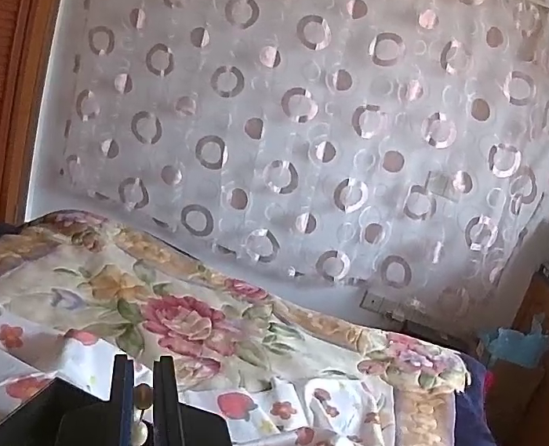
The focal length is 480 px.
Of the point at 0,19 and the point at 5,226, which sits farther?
the point at 5,226

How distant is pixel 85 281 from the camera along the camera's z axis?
1155 mm

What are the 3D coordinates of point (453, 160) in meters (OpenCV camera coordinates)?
(0.779, -0.267, 1.962)

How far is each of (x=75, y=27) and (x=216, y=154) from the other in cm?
93.0

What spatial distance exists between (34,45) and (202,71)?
0.895 metres

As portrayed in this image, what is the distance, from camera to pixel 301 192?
6.916 feet

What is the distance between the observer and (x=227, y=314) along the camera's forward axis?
1.290 m

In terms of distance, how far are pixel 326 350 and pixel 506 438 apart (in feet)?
3.454

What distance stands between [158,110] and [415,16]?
4.006 ft

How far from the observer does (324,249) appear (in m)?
2.151

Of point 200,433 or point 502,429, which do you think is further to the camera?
point 502,429

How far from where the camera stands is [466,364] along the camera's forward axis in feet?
4.408

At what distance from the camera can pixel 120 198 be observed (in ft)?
7.291

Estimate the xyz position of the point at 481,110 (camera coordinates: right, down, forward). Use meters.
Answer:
(0.904, -0.473, 1.894)

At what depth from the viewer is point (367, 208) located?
2084 millimetres

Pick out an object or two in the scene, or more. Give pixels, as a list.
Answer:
- beige bead strand [139, 433]

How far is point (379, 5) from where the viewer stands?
187.8 centimetres

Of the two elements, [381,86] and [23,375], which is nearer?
[23,375]
